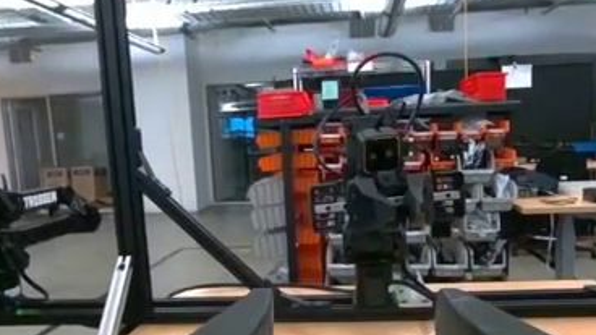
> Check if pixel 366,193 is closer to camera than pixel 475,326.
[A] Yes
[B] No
B
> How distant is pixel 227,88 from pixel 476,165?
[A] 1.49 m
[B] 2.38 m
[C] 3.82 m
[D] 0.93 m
C
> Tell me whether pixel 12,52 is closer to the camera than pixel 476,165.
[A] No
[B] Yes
A
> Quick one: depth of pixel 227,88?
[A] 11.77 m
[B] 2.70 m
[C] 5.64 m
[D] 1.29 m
C
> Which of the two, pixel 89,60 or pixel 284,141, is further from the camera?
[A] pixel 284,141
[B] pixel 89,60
B
